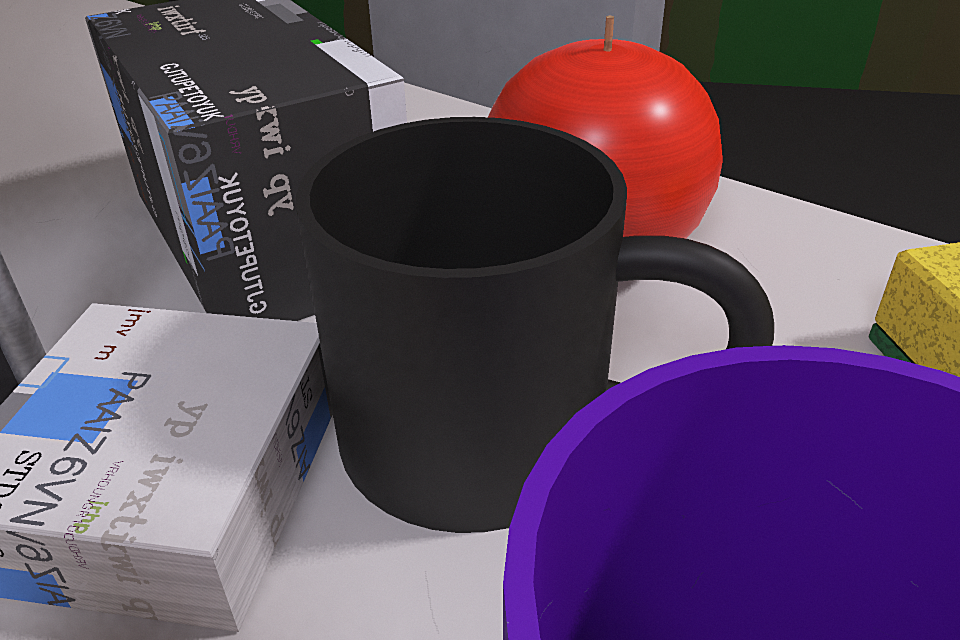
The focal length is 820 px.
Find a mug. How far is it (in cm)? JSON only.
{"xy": [484, 339], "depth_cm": 16.4}
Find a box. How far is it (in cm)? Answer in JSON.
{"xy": [158, 462], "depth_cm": 18.3}
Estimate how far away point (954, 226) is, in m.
2.102
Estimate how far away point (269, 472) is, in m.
0.190
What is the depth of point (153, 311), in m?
0.229
